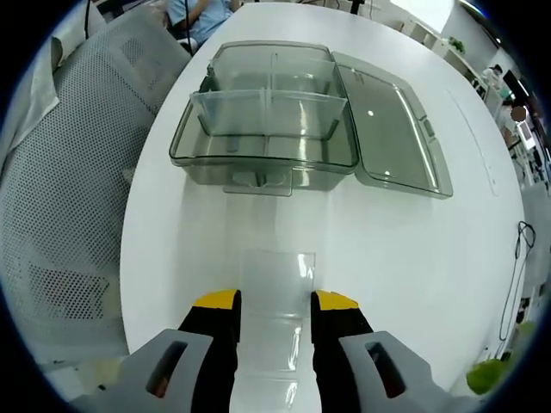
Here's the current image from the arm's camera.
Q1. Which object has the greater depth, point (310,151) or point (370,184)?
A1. point (310,151)

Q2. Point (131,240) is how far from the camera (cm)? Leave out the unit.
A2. 12.6

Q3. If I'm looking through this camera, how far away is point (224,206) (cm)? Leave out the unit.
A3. 13.5

